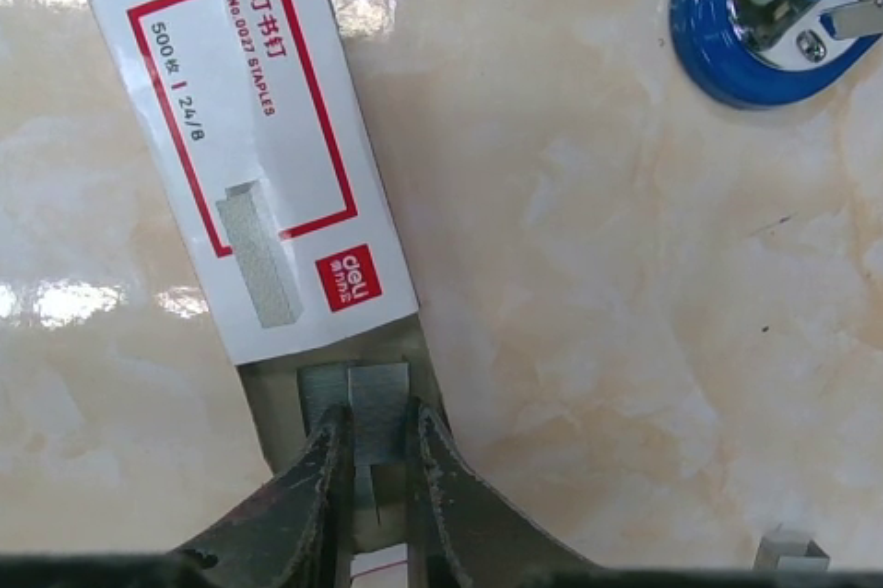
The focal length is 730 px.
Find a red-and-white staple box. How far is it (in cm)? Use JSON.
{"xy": [264, 153], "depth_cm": 12.0}
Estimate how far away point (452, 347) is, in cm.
15.1
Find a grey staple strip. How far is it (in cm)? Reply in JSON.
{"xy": [375, 389], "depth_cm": 14.7}
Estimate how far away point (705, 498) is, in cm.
16.5
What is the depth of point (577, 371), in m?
0.154
